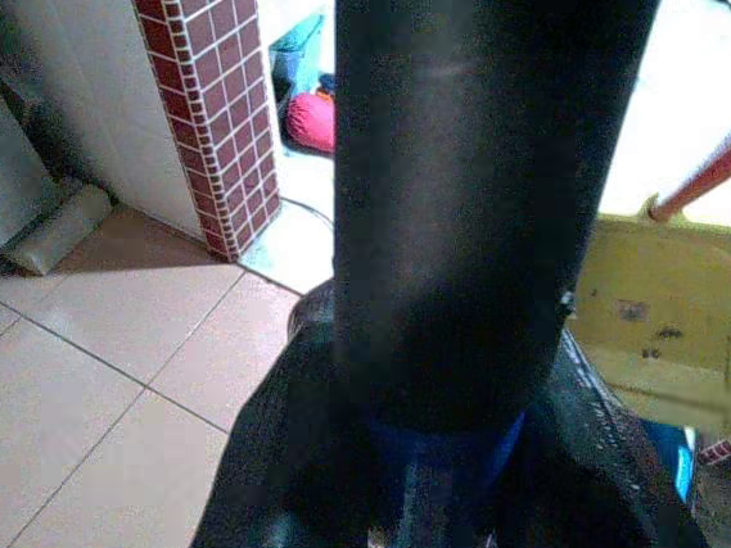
Q: What depth would a depth sensor at the camera report for pixel column 48, row 281?
A: Roughly 38.3 inches.
Q: How far away does pixel column 590, row 384 sit from the point where this was shot?
A: Its depth is about 2.5 inches.
Q: What's the straight distance from pixel column 163, row 184 over to pixel column 129, row 222?
A: roughly 6.7 inches
Q: Pixel column 601, row 408 is how far from the camera?
A: Its depth is about 2.4 inches.
Q: Out of pixel column 129, row 222 and pixel column 221, row 152, which one is the farther away?
A: The more distant is pixel column 129, row 222.
Q: I want to know how far pixel column 601, row 408 is from pixel column 221, row 152.
A: Roughly 32.9 inches.
Q: Camera distance of pixel column 1, row 452?
A: Pixel column 1, row 452 sits about 31.2 inches away.
Q: Is distance camera to pixel column 163, row 184 smaller than 20 inches?
A: no
